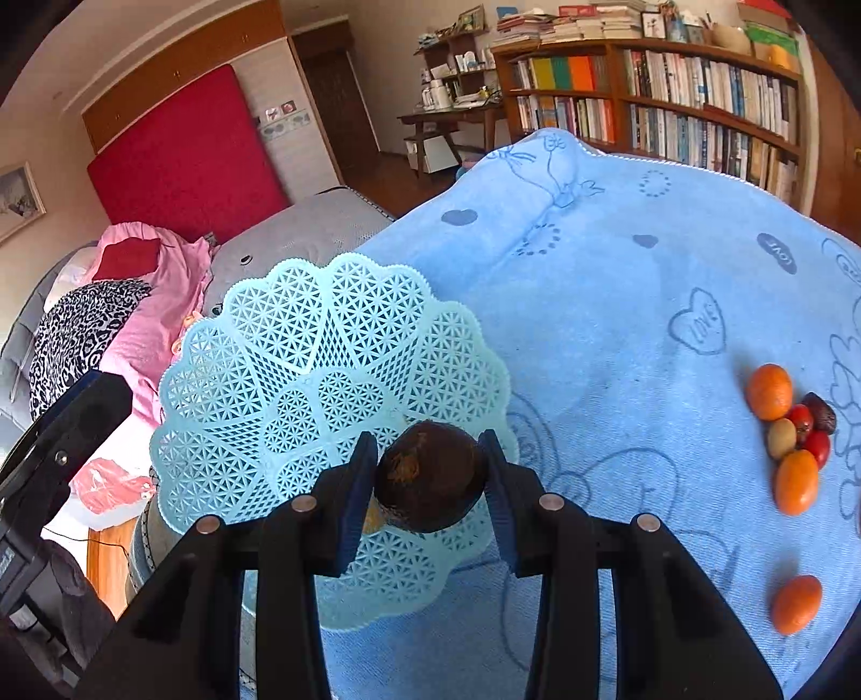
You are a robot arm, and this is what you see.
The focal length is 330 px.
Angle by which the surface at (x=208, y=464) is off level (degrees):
52°
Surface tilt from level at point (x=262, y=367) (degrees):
62°
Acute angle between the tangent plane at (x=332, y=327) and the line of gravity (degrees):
31°
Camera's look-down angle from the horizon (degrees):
47°
